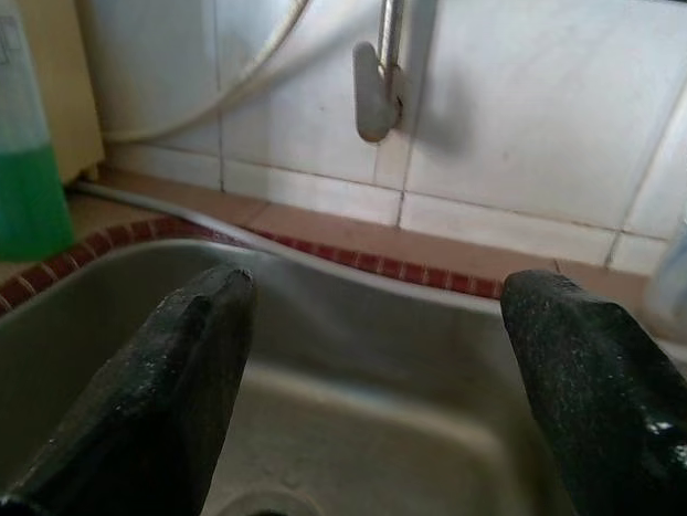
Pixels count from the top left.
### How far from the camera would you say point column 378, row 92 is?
I'd estimate 0.315 meters.

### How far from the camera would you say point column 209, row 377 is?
I'd estimate 0.069 meters.

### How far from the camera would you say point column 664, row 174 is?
I'd estimate 0.359 meters.

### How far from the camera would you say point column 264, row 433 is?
I'd estimate 0.402 meters.

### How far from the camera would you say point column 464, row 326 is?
I'd estimate 0.355 meters.

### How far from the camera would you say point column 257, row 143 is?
I'd estimate 0.433 meters.

